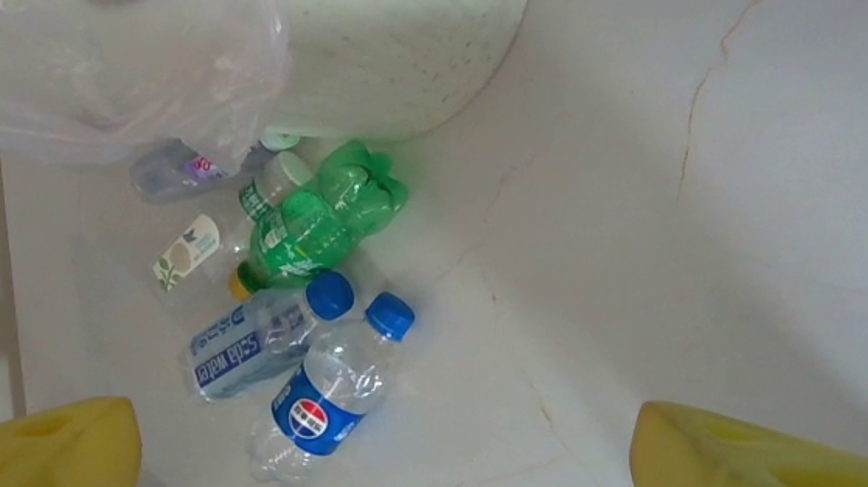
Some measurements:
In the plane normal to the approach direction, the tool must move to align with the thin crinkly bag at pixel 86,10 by 9.2 centimeters to the left and 4.4 centimeters up.
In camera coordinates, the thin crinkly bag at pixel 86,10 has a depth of 18.5 centimeters.
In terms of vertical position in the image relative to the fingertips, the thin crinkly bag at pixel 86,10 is further up.
